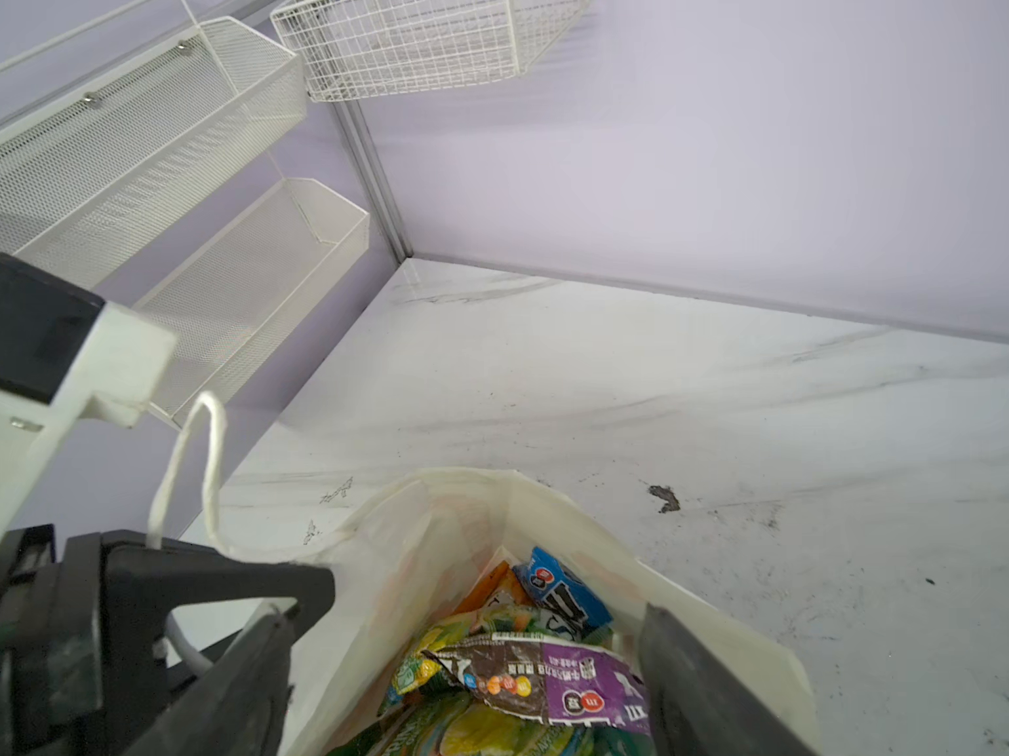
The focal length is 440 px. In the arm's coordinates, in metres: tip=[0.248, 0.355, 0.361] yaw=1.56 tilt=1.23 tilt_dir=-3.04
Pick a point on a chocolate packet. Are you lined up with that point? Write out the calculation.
Chocolate packet: pixel (542, 678)
Spot straight below the gripper: (562, 735)
Offset right in the image ≈ -0.005 m
Offset up in the image ≈ 0.021 m
Image right, in the arm's axes = (cos(yaw), sin(yaw)) = (cos(1.56), sin(1.56)) = (0.011, 1.000)
Image up, in the arm's axes = (-sin(yaw), cos(yaw)) = (-1.000, 0.011)
Move = offset right × image right + offset up × image up = -0.005 × (0.011, 1.000) + 0.021 × (-1.000, 0.011) = (-0.021, -0.005) m
Target = tip + move = (0.248, 0.355) + (-0.021, -0.005) = (0.227, 0.350) m
Distance to move = √((-0.021)² + (-0.005)²) = 0.022 m
Lined up (within 0.02 m)? 0.022 ≥ 0.02, so no
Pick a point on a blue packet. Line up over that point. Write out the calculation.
Blue packet: pixel (555, 587)
Spot straight below the gripper: (562, 735)
Offset right in the image ≈ 0.003 m
Offset up in the image ≈ 0.081 m
Image right, in the arm's axes = (cos(yaw), sin(yaw)) = (cos(1.56), sin(1.56)) = (0.011, 1.000)
Image up, in the arm's axes = (-sin(yaw), cos(yaw)) = (-1.000, 0.011)
Move = offset right × image right + offset up × image up = 0.003 × (0.011, 1.000) + 0.081 × (-1.000, 0.011) = (-0.081, 0.004) m
Target = tip + move = (0.248, 0.355) + (-0.081, 0.004) = (0.167, 0.359) m
Distance to move = √((-0.081)² + 0.004²) = 0.081 m
Lined up before the move (within 0.02 m)? 0.081 ≥ 0.02, so no
